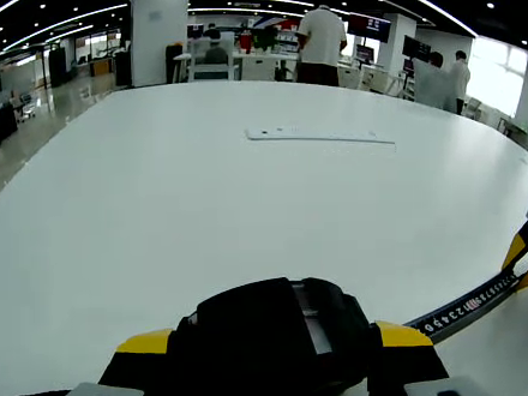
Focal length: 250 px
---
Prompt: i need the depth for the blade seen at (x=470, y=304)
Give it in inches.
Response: 5.9

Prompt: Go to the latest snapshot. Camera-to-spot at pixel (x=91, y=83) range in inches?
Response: 151.7

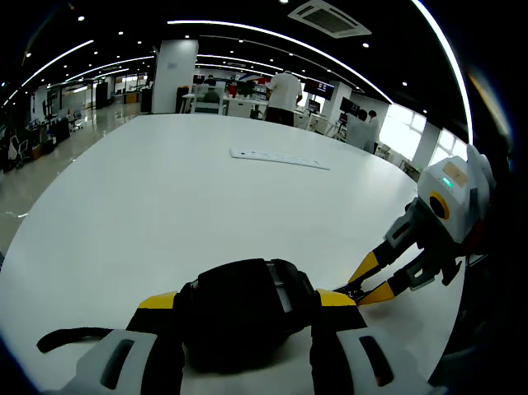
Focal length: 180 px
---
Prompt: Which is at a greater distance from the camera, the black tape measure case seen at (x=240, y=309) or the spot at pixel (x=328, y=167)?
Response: spot at pixel (x=328, y=167)

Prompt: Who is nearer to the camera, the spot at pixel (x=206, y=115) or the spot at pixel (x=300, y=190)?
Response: spot at pixel (x=300, y=190)

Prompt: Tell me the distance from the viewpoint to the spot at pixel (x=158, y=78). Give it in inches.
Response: 130.2

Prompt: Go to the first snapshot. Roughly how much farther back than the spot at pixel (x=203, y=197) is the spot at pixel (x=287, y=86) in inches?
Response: 22.7

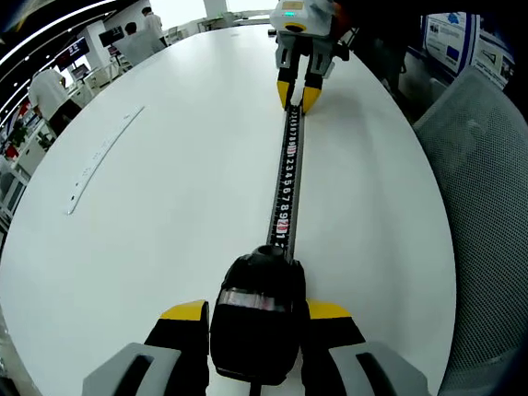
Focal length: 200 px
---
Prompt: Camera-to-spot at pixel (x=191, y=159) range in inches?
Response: 9.8

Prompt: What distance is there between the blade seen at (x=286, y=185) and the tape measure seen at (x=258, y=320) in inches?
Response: 6.0

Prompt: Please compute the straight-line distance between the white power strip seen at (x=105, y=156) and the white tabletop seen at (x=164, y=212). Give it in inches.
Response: 9.5

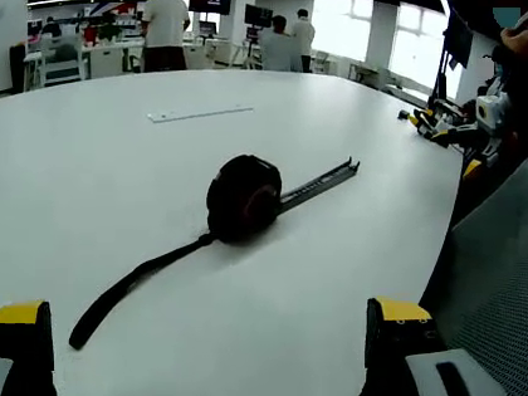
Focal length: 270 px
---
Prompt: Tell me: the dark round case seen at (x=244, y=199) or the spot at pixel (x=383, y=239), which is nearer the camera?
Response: dark round case seen at (x=244, y=199)

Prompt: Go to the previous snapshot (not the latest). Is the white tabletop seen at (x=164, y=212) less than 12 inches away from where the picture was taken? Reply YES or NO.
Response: YES

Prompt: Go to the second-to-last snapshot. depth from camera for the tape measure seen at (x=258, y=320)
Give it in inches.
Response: 2.8

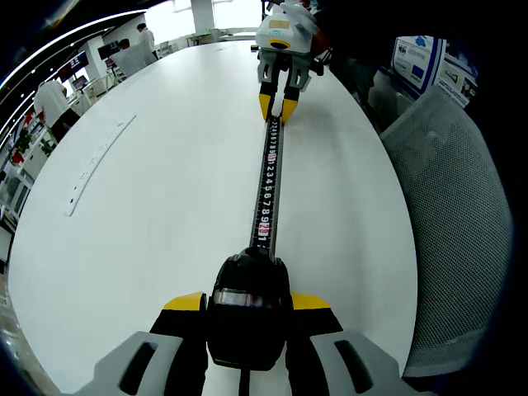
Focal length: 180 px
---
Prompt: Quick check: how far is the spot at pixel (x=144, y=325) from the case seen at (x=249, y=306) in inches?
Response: 6.0

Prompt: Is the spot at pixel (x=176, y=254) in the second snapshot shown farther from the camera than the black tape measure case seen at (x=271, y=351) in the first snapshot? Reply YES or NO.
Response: YES

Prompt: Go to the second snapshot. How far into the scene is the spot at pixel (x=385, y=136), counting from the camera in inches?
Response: 162.4

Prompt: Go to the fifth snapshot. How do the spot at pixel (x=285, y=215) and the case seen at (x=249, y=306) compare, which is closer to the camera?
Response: case seen at (x=249, y=306)

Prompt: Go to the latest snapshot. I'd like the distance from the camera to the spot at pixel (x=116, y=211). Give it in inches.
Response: 7.8

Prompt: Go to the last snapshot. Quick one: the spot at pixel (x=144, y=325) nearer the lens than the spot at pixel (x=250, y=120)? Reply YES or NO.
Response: YES

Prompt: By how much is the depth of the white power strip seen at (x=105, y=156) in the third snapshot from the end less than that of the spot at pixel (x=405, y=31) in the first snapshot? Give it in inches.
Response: 166.6

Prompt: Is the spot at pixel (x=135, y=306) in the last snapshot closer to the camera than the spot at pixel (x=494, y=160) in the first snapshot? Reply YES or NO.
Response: YES

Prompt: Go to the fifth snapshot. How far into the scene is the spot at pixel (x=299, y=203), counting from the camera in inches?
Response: 7.8

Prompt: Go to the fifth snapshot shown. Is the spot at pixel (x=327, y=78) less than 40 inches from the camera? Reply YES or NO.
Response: YES

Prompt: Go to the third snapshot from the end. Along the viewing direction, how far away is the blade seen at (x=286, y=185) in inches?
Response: 8.1

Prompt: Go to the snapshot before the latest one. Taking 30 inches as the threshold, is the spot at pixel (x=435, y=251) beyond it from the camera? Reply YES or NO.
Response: NO

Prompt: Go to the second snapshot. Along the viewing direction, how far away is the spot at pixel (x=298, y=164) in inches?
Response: 17.6

